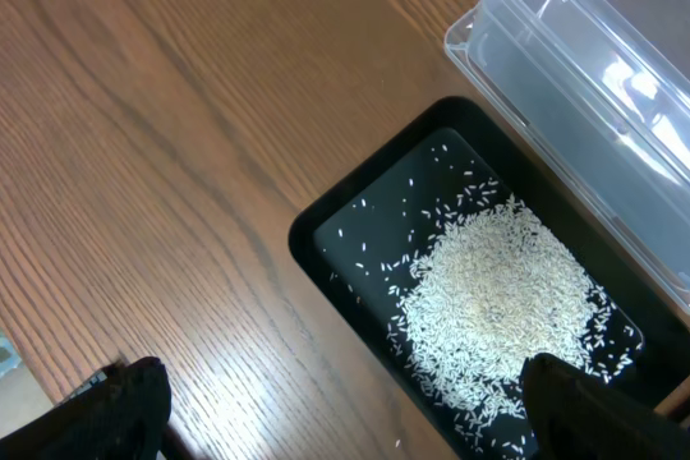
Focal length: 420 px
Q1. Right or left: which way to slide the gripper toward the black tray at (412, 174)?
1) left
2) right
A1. 2

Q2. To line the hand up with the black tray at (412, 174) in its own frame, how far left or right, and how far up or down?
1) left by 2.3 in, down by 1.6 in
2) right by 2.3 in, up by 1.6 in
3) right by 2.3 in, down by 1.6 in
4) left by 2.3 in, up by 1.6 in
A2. 3

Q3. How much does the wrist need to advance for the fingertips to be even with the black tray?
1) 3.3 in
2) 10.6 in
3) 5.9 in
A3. 2

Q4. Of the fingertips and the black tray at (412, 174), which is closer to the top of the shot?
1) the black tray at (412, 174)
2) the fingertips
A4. 1

